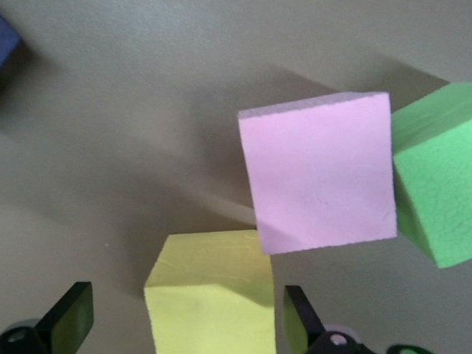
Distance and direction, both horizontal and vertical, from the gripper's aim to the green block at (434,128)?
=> right 106 mm; up 86 mm
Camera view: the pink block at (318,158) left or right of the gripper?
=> right
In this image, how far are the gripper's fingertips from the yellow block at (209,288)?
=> 16 mm
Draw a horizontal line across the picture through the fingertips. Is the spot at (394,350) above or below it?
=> below
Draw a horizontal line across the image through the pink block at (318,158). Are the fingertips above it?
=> no
